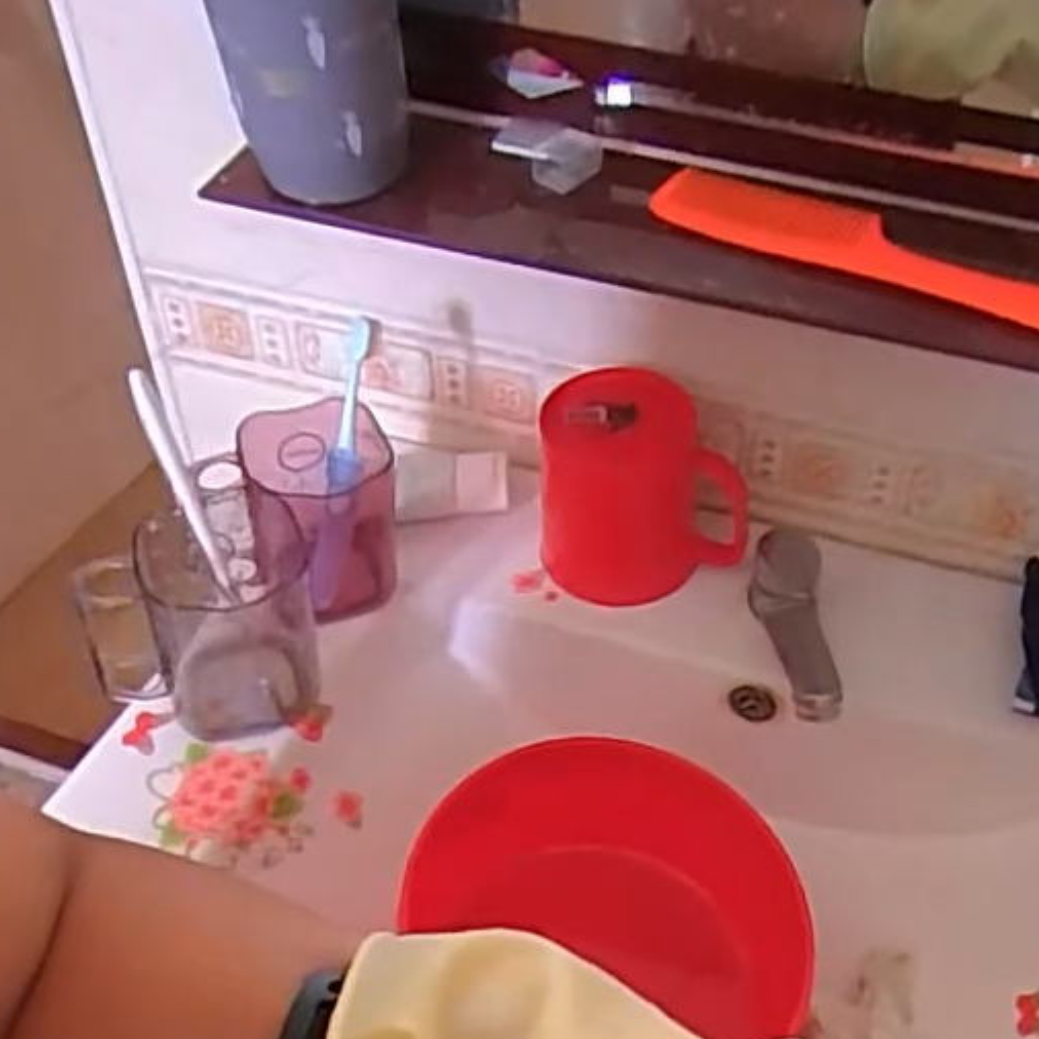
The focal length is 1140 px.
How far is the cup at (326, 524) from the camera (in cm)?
63.3
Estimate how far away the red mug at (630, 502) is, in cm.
65.5
